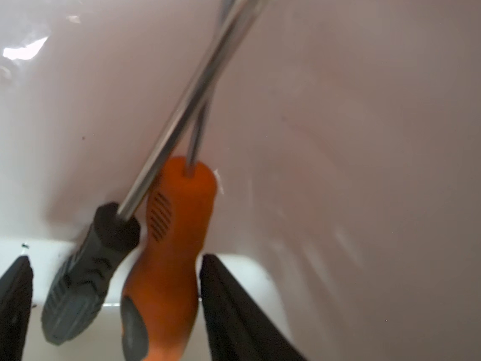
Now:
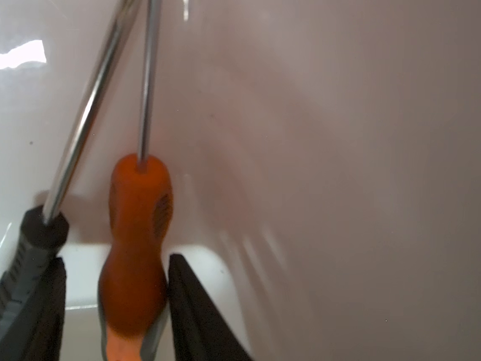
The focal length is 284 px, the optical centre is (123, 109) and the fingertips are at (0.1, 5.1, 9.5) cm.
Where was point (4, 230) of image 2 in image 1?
[41, 225]
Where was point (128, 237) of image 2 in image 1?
[173, 243]
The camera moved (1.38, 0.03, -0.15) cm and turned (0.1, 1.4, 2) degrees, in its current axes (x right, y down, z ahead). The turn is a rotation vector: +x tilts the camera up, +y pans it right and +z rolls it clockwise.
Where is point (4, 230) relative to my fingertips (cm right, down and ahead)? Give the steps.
In image 1: (41, 225)
Lens distortion: small
Without the rotation = (41, 225) rotated by (-0.1, -1.4, -2) degrees = (38, 229)
Shift in x = 38 - 4 = 34 px
Pixels from centre = 38 - 123 = -85 px
Depth = (focal length · move right - pixels from centre · move ahead) / shift = (284 · 1.38 - (-85) · (-0.15)) / 34 = (391.92 - 12.75) / 34 = 379.17 / 34 = 11.2 cm
Right of the camera ≈ -4.7 cm
Down from the camera ≈ 4.4 cm
Offset = (right, down, depth) - fingertips = (-4.7, 4.4, 11.2) - (0.1, 5.1, 9.5) = (-4.8, -0.7, 1.7) cm
If I closed now, would that point be between the fingertips? no
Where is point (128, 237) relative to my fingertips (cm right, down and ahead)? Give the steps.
In image 1: (173, 243)
Lens distortion: small
Without the rotation = (173, 243) rotated by (-0.1, -1.4, -2) degrees = (171, 241)
Shift in x = 171 - 128 = 43 px
Pixels from centre = 171 - 123 = 48 px
Depth = (focal length · move right - pixels from centre · move ahead) / shift = (284 · 1.38 - 48 · (-0.15)) / 43 = (391.92 - (-7.2)) / 43 = 399.12 / 43 = 9.3 cm
Right of the camera ≈ 0.2 cm
Down from the camera ≈ 3.9 cm
Offset = (right, down, depth) - fingertips = (0.2, 3.9, 9.3) - (0.1, 5.1, 9.5) = (0.1, -1.2, -0.2) cm
If I closed now, would that point be between the fingertips? maybe
